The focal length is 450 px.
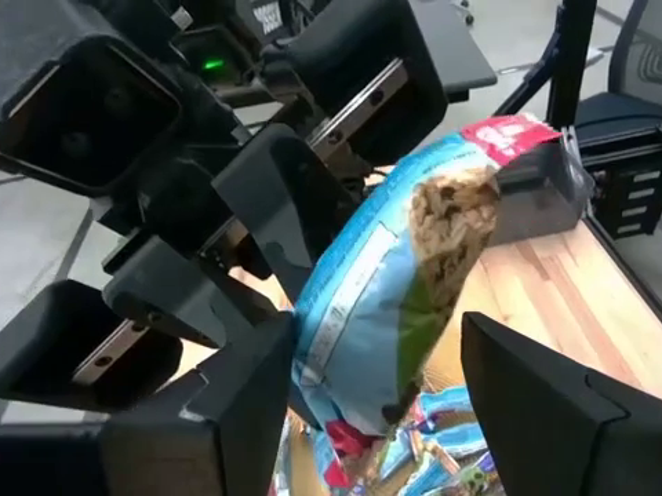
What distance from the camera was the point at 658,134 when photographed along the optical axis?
2.575ft

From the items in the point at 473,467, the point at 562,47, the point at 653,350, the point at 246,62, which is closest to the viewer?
the point at 246,62

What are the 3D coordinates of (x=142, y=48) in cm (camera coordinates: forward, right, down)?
(13.0, -5.5, -5.8)

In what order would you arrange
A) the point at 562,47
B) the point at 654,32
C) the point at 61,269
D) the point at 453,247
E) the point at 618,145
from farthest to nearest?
the point at 61,269
the point at 654,32
the point at 618,145
the point at 562,47
the point at 453,247

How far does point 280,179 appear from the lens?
132 millimetres

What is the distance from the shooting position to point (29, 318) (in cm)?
14.8

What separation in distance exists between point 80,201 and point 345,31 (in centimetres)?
294.5

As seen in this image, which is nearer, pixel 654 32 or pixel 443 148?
pixel 443 148

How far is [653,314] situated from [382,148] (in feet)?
1.90

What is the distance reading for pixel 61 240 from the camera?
241.6cm

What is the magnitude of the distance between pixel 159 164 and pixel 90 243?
8.226ft

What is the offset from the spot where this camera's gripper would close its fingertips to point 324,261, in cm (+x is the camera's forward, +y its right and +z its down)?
(0.3, -1.3, -1.7)

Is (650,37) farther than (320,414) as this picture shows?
Yes

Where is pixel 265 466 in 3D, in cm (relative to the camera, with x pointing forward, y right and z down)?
(7.7, -1.1, 3.8)

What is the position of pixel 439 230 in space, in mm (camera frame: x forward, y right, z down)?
(91, 22, -4)

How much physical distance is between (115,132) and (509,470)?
131 mm

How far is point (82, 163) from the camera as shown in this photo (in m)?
0.13

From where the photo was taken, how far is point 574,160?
0.70 meters

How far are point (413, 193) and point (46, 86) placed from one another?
93 millimetres

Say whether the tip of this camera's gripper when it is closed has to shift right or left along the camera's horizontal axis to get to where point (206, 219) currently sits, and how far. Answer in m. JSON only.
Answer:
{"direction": "left", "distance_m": 0.055}

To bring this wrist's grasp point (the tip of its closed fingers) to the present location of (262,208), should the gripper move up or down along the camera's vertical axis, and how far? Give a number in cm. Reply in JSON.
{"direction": "up", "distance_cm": 3.2}

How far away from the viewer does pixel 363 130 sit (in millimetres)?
166

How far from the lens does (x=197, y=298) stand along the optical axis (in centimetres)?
13.7

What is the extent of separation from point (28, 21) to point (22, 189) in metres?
3.42

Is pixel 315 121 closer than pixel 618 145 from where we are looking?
Yes

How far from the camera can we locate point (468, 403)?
0.51m

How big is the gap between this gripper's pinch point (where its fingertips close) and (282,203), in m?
0.05
